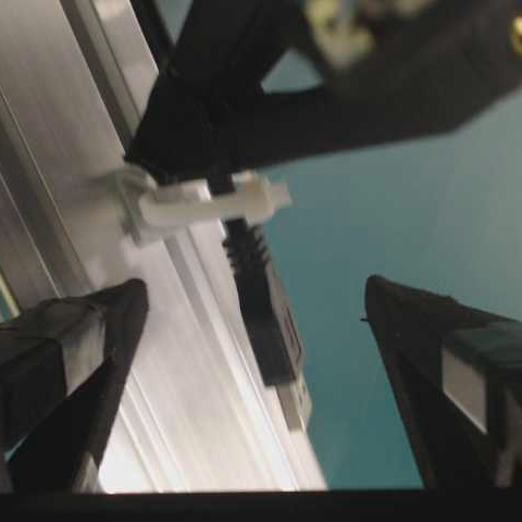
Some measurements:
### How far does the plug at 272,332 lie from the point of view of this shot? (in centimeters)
14.5 centimeters

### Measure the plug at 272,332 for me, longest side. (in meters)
0.037 meters

